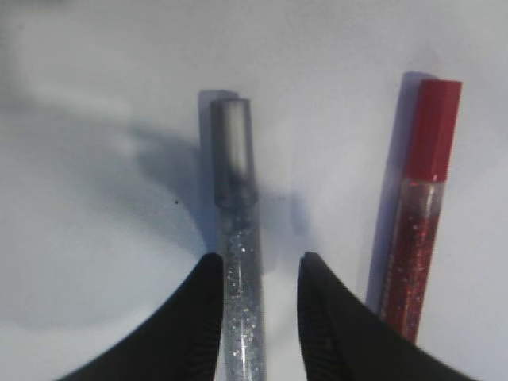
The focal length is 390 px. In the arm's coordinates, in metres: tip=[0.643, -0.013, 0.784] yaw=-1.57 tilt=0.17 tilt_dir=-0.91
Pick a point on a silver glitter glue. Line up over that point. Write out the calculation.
Silver glitter glue: at (239, 239)
Where the gripper would land: (257, 267)
Offset right in the image ≈ -0.006 m
Offset up in the image ≈ 0.010 m
Image right, in the arm's axes = (cos(yaw), sin(yaw)) = (cos(-1.57), sin(-1.57)) = (0.001, -1.000)
Image up, in the arm's axes = (-sin(yaw), cos(yaw)) = (1.000, 0.001)
Move = offset right × image right + offset up × image up = -0.006 × (0.001, -1.000) + 0.010 × (1.000, 0.001) = (0.010, 0.006) m
Target = tip + move = (0.643, -0.013) + (0.010, 0.006) = (0.653, -0.007) m
Distance to move = √(0.010² + 0.006²) = 0.012 m
Lined up before moving (within 0.02 m)? 0.012 < 0.02, so yes
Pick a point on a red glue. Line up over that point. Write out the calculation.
Red glue: at (417, 223)
Where the gripper would land: (257, 267)
Offset right in the image ≈ 0.055 m
Offset up in the image ≈ 0.012 m
Image right, in the arm's axes = (cos(yaw), sin(yaw)) = (cos(-1.57), sin(-1.57)) = (0.001, -1.000)
Image up, in the arm's axes = (-sin(yaw), cos(yaw)) = (1.000, 0.001)
Move = offset right × image right + offset up × image up = 0.055 × (0.001, -1.000) + 0.012 × (1.000, 0.001) = (0.012, -0.055) m
Target = tip + move = (0.643, -0.013) + (0.012, -0.055) = (0.655, -0.068) m
Distance to move = √(0.012² + (-0.055)²) = 0.056 m
Lined up before moving (within 0.02 m)? 0.056 ≥ 0.02, so no
